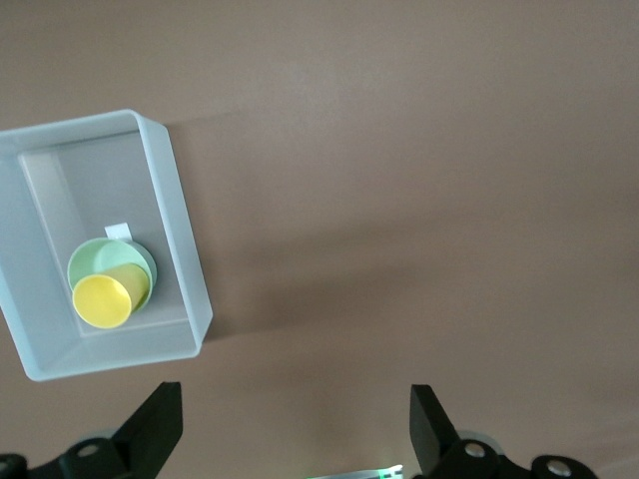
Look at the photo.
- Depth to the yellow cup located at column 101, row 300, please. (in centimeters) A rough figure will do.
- 49 centimeters
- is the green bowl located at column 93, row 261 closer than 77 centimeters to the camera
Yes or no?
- yes
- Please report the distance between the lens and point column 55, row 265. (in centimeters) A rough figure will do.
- 59 centimeters
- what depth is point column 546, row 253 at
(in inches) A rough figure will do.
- 23 inches
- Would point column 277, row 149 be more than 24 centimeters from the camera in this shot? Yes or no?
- yes
